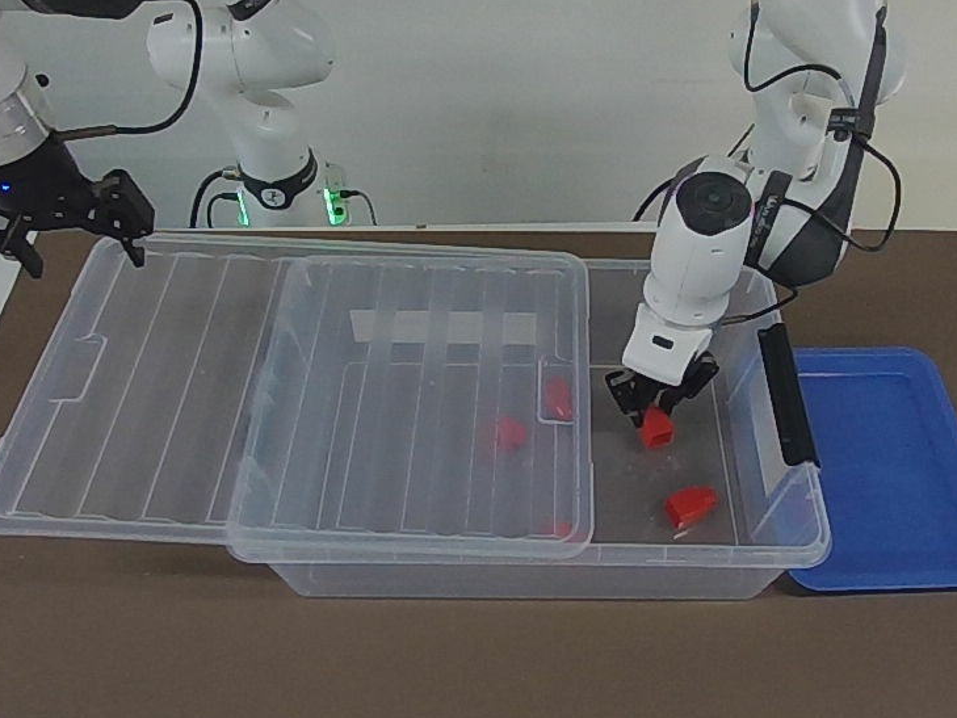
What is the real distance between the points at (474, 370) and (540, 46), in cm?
106.9
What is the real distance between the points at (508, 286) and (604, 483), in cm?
26.8
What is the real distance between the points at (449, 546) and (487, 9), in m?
1.248
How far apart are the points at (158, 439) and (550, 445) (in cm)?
39.1
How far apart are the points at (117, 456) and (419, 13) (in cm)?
117.1
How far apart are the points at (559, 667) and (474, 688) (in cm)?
9.3
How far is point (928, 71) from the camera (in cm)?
177.3
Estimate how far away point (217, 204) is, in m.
1.400
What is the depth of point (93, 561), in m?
0.922
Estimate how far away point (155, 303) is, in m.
0.904
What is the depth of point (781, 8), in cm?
77.4
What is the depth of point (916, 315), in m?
1.158
